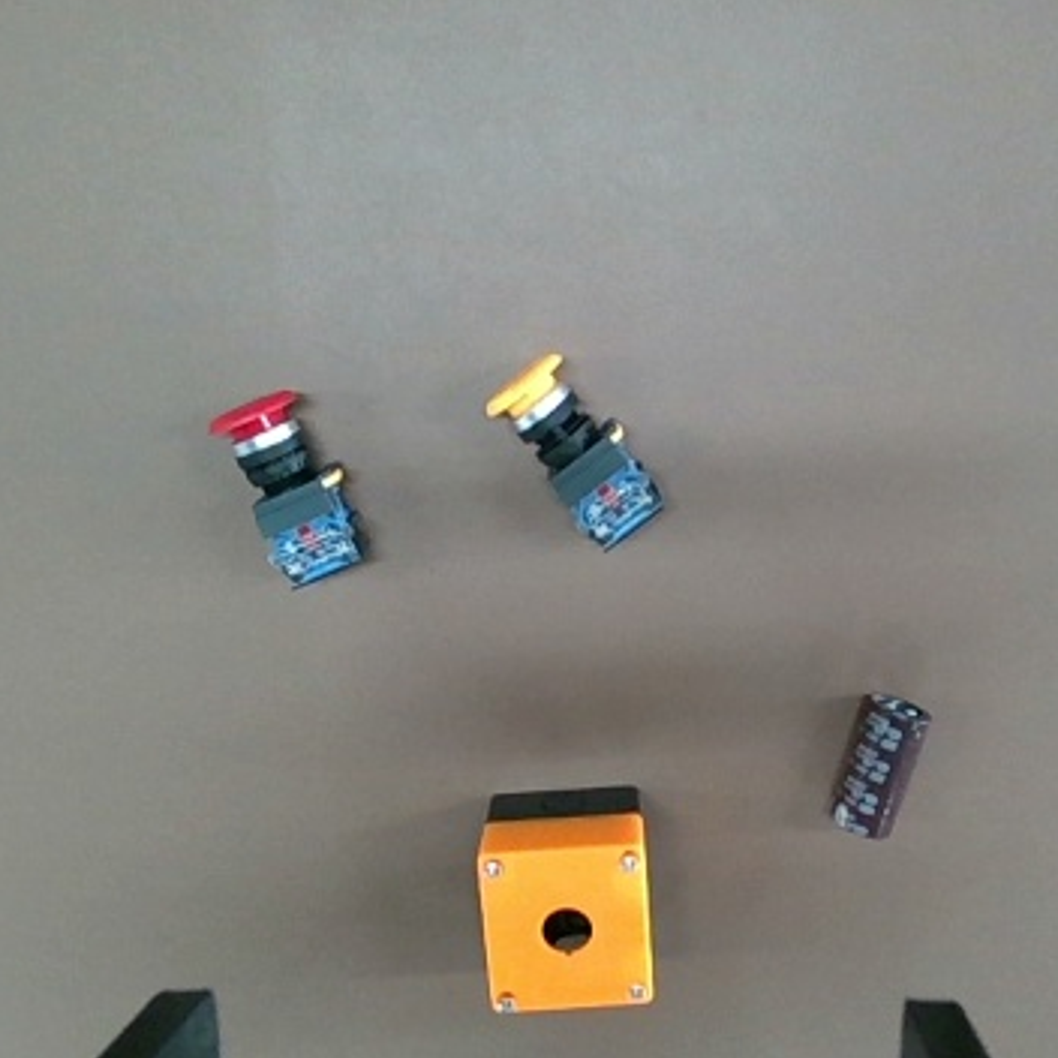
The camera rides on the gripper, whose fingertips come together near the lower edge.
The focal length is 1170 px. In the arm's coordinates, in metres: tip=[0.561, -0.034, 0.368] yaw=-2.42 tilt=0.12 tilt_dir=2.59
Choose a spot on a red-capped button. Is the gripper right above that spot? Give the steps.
Red-capped button: at (241, 422)
Spot straight below the gripper: (586, 553)
Error right in the image ~ -0.138 m
Error up in the image ~ 0.063 m
Image right, in the arm's axes = (cos(yaw), sin(yaw)) = (cos(-2.42), sin(-2.42)) = (-0.751, -0.661)
Image up, in the arm's axes = (-sin(yaw), cos(yaw)) = (0.661, -0.751)
Move = error right * image right + error up * image up = -0.138 * (-0.751, -0.661) + 0.063 * (0.661, -0.751) = (0.145, 0.044) m
Goal = tip + move = (0.561, -0.034) + (0.145, 0.044) = (0.706, 0.010) m
Distance to move = sqrt(0.145**2 + 0.044**2) = 0.152 m
Lined up (within 0.02 m)? 0.152 >= 0.02, so no
